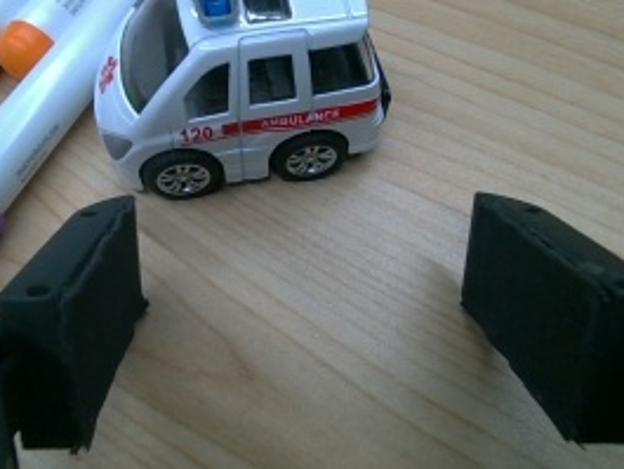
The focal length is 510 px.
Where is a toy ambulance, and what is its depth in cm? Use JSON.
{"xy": [243, 93], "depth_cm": 9.3}
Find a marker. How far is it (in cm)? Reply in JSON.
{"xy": [62, 8], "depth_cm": 12.7}
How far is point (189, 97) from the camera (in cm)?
9.2
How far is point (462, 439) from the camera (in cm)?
9.3
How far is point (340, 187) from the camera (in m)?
0.12
